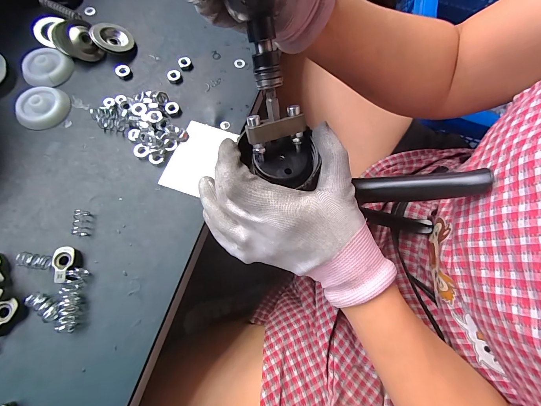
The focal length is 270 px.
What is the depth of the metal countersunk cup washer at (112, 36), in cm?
29.8
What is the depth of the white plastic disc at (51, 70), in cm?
29.0
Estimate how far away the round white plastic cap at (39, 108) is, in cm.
27.4
